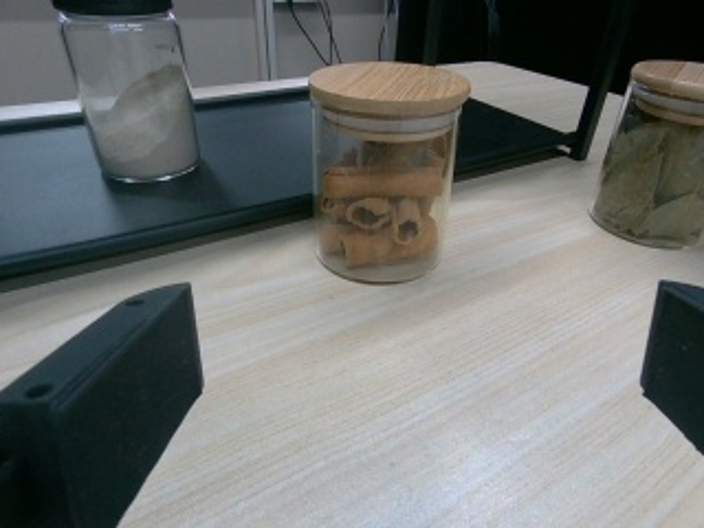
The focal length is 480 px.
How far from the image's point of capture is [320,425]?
0.500ft

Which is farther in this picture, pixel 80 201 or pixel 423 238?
pixel 80 201

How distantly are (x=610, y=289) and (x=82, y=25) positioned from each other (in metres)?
0.286

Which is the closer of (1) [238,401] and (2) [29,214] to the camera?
(1) [238,401]

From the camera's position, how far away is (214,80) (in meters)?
1.582

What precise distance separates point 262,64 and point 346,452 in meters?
1.639

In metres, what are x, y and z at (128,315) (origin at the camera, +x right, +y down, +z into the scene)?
(-0.036, 0.008, 0.080)

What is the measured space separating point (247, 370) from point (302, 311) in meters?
0.038

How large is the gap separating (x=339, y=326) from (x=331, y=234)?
1.81 inches

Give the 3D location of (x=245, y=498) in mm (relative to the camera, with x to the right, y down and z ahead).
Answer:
(-29, 64, 131)

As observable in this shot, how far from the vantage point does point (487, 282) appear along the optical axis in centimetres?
22.3

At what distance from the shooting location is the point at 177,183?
0.284 metres

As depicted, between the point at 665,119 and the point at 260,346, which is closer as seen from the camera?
the point at 260,346

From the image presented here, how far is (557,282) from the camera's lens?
8.84 inches

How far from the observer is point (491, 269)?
0.233 m

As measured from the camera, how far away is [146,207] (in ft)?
0.852

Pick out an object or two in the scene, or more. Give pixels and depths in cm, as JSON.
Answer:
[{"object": "bay-leaf jar", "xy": [685, 150], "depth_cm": 22.7}, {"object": "cinnamon jar", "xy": [390, 170], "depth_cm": 19.2}]

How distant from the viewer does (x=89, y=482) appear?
0.207 feet
